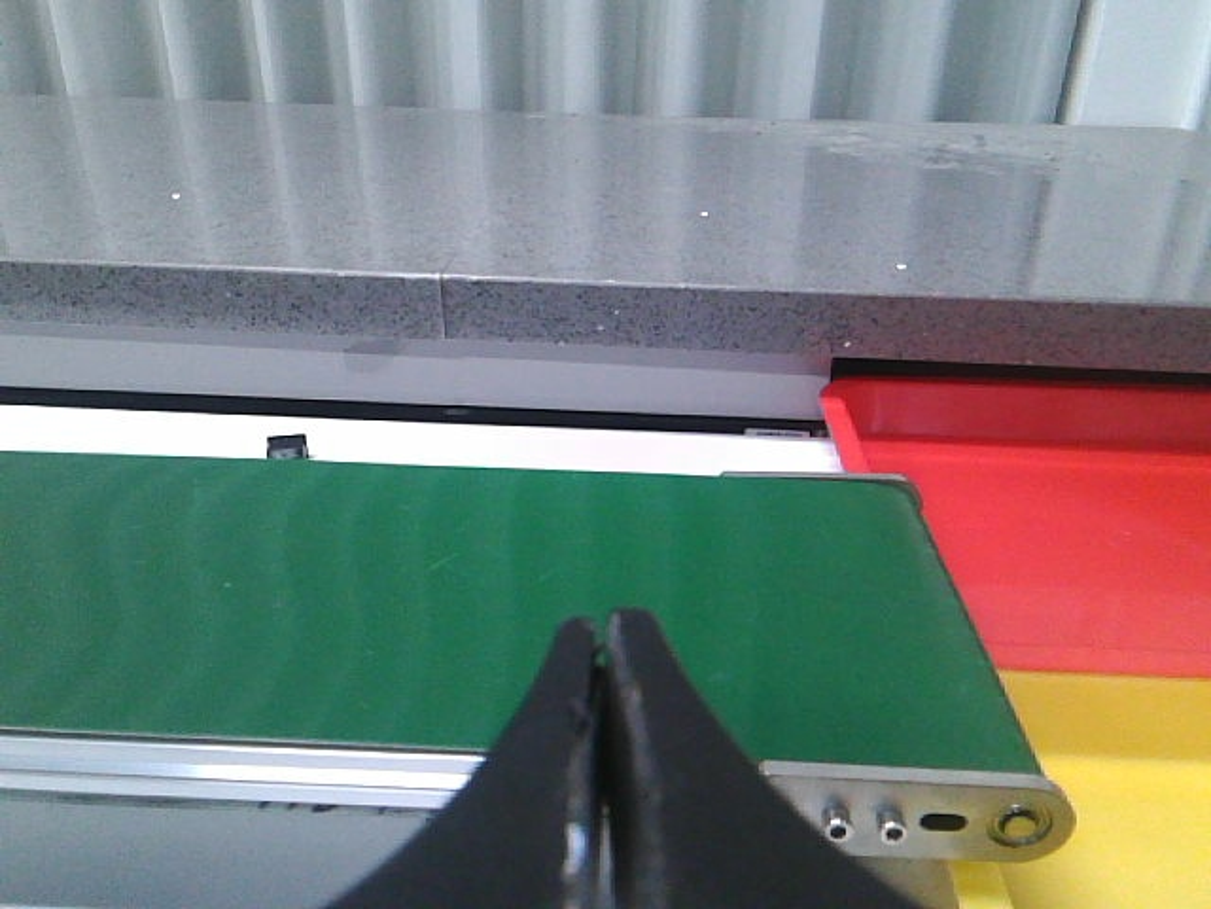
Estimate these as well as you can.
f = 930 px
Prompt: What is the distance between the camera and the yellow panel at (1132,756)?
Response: 33.3 centimeters

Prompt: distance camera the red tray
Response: 47.1 centimeters

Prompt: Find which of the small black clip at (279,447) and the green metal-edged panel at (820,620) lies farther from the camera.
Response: the small black clip

